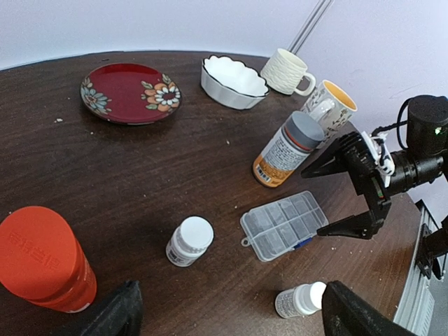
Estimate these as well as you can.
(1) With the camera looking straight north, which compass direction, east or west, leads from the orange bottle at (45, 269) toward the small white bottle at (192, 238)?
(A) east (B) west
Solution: (A) east
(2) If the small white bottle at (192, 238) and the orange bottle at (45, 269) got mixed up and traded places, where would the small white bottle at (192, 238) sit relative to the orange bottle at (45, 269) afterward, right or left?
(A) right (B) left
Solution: (B) left
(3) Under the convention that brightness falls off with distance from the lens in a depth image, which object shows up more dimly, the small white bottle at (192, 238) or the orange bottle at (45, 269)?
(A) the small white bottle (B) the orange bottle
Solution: (A) the small white bottle
